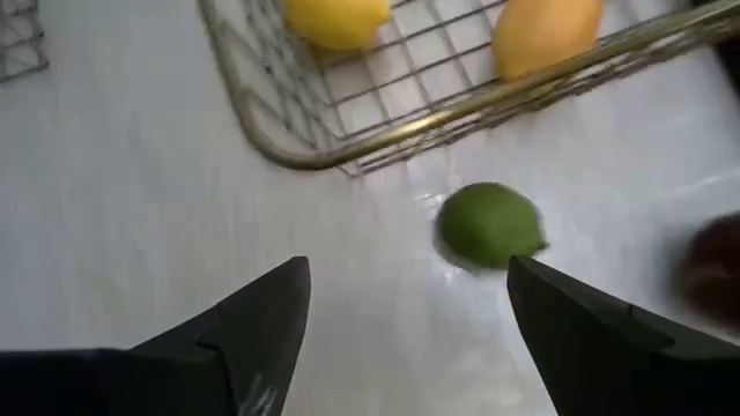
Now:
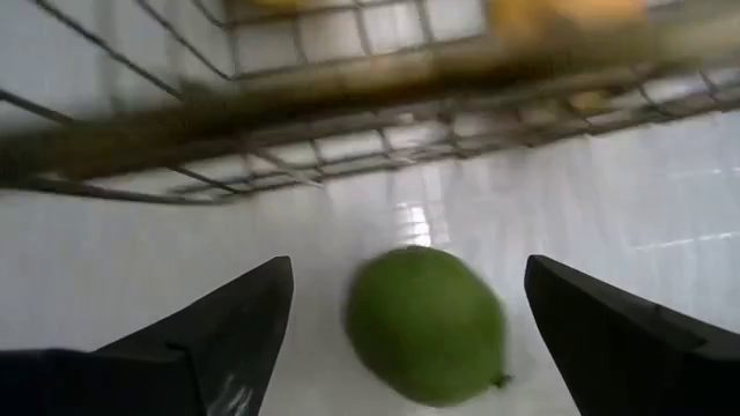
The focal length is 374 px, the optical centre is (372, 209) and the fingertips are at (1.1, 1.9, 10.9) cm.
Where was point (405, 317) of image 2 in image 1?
[479, 220]
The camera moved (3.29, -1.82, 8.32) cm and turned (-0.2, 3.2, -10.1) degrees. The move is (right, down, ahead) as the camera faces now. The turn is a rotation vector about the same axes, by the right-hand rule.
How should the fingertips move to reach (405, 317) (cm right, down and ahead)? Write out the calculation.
Same point in image 1: (479, 220)
Lens distortion: small
Corrected for the turn = (479, 220) rotated by (0.2, -3.2, 10.1) degrees = (453, 235)
Parallax in y = 235 - 317 = -82 px
Pixels from centre = 235 - 209 = 26 px
Depth = (focal length * move down - pixels from centre * move ahead) / parallax = (374 * (-1.82) - 26 * 8.32) / (-82) = (-680.68 - 216.32) / (-82) = -897 / (-82) = 10.9 cm
Right of the camera = (x - centre x) * depth / focal length = (405 - 372) * 10.9 / 374 = 1.0 cm
Down from the camera = (y - centre y) * depth / focal length = (317 - 209) * 10.9 / 374 = 3.1 cm
From the fingertips = (right, down, depth) - fingertips = (1.0, 3.1, 10.9) - (1.1, 1.9, 10.9) = (-0.1, 1.2, 0.0) cm
Would closing now pinch that exact spot? maybe
